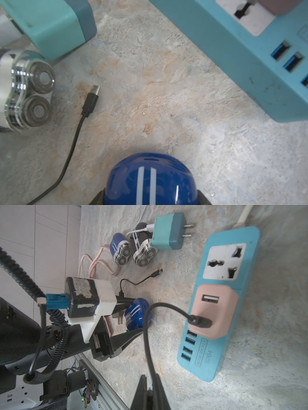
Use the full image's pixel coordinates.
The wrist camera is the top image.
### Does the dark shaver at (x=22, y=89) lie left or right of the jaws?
left

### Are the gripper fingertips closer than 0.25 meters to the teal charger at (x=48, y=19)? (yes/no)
yes

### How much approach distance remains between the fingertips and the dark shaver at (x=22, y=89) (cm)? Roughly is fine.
2

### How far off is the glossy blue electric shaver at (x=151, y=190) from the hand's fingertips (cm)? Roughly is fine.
3

